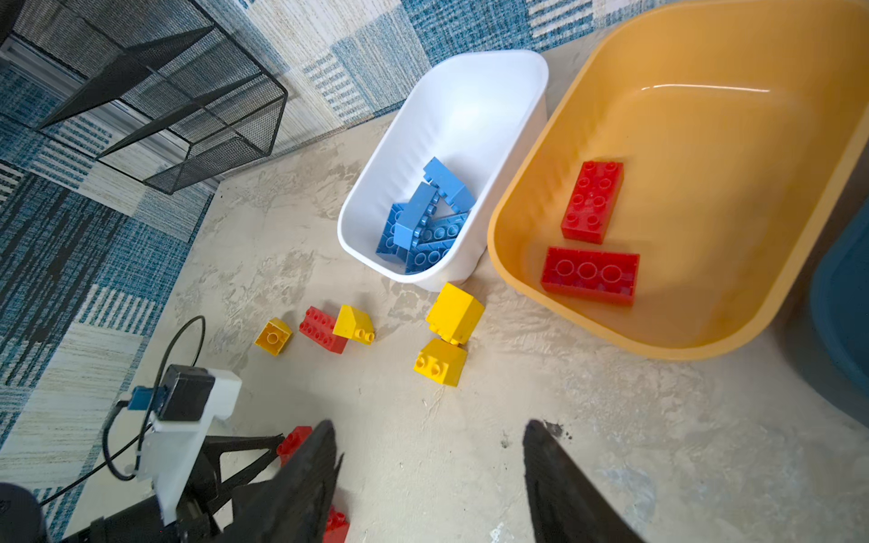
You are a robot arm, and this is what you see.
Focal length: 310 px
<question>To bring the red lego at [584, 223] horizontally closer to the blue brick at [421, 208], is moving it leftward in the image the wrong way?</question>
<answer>No.</answer>
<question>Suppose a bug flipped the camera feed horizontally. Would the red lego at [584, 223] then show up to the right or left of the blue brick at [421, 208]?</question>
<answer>Left.</answer>
